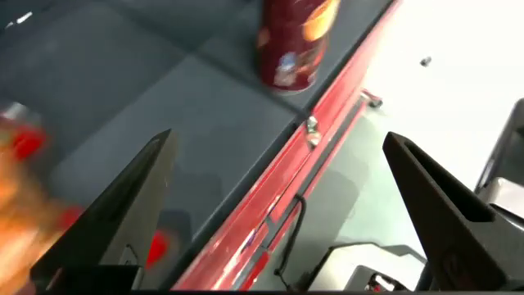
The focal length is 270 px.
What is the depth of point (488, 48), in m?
1.886
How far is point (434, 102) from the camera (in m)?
1.584
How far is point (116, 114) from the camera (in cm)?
25.6
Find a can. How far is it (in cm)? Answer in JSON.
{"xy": [297, 20], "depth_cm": 21.6}
